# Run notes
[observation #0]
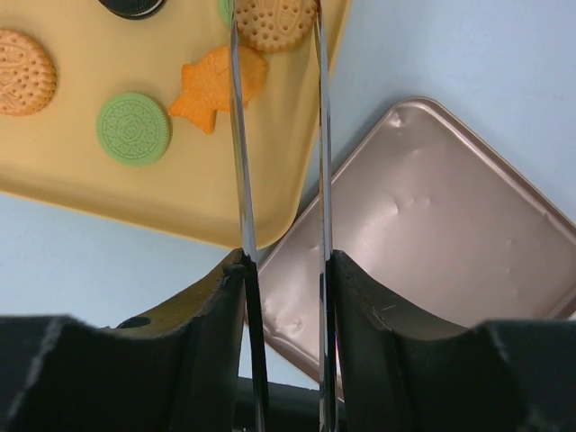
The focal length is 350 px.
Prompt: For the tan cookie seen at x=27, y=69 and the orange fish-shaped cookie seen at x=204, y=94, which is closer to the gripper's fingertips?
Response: The orange fish-shaped cookie

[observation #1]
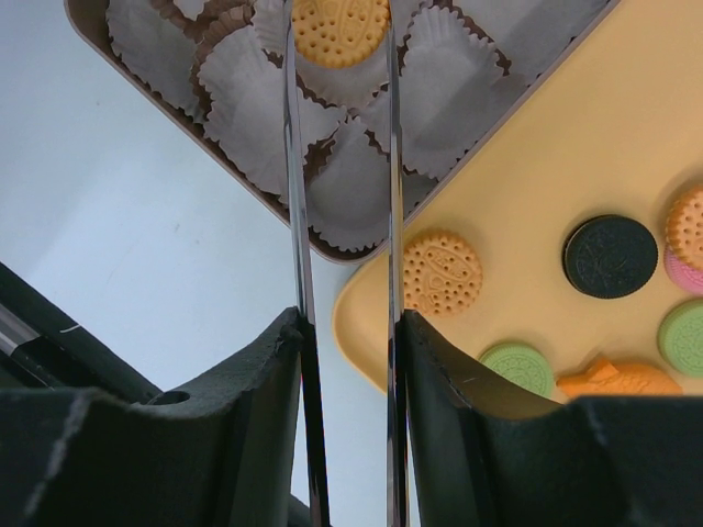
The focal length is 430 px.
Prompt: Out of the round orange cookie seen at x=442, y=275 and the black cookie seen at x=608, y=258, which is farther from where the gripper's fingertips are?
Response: The black cookie

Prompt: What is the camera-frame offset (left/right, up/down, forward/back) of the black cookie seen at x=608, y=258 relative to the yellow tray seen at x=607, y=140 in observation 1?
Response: Right 0.0 inches, down 2.5 inches, forward 0.0 inches

